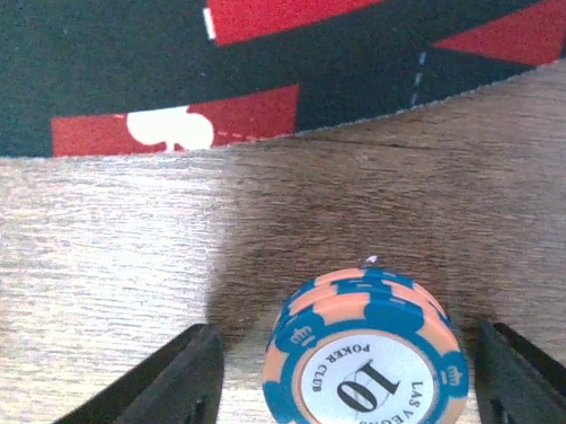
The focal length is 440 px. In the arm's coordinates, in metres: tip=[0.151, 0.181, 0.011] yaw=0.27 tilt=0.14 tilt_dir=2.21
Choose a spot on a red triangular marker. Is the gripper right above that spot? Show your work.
Red triangular marker: at (529, 36)
Spot straight below the gripper: (347, 350)
Error right in the picture ≈ 0.030 m
Error up in the picture ≈ 0.064 m
Picture right, in the arm's axes = (cos(yaw), sin(yaw)) = (cos(0.27), sin(0.27)) = (0.964, 0.267)
Picture up, in the arm's axes = (-sin(yaw), cos(yaw)) = (-0.267, 0.964)
Move = error right × picture right + error up × picture up = 0.030 × (0.964, 0.267) + 0.064 × (-0.267, 0.964) = (0.012, 0.070) m
New position = tip + move = (0.151, 0.181) + (0.012, 0.070) = (0.163, 0.251) m
Length of the move = √(0.012² + 0.070²) = 0.071 m
Lined up (within 0.02 m)? 0.071 ≥ 0.02, so no
